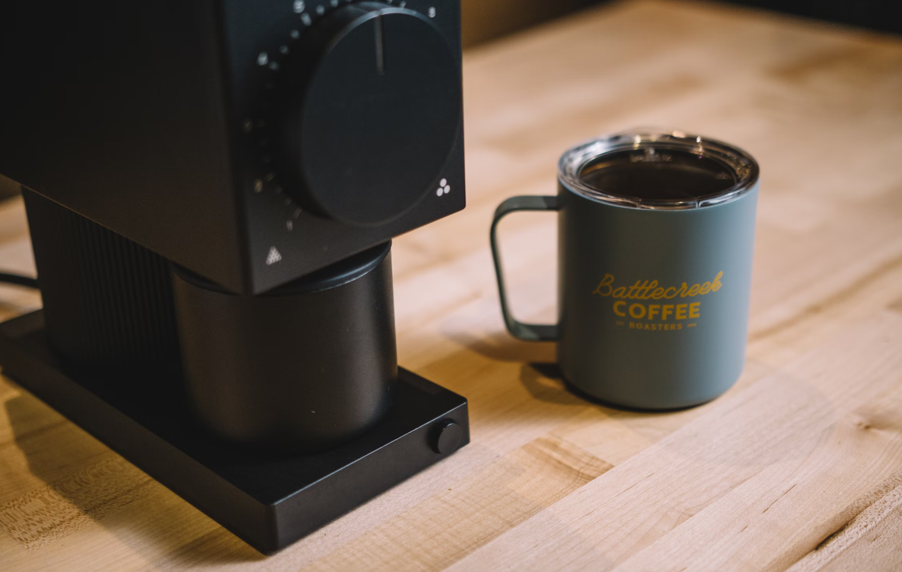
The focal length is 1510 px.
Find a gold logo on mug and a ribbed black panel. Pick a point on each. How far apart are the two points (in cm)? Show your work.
Gold logo on mug: pixel (656, 308), depth ≈ 62.0 cm
Ribbed black panel: pixel (100, 292), depth ≈ 63.2 cm
Difference across the image ≈ 23.1 cm
Depth difference = 63.2 - 62.0 = 1.2 cm
Straight-line distance = √(difference across the image² + depth difference²) = √(23.1² + 1.2²) = 23.1 cm
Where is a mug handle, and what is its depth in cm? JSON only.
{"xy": [496, 256], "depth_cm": 66.4}
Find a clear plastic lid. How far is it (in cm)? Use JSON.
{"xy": [657, 170], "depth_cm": 63.6}
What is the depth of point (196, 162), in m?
0.517
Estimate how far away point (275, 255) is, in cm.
52.5
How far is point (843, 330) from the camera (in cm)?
71.1
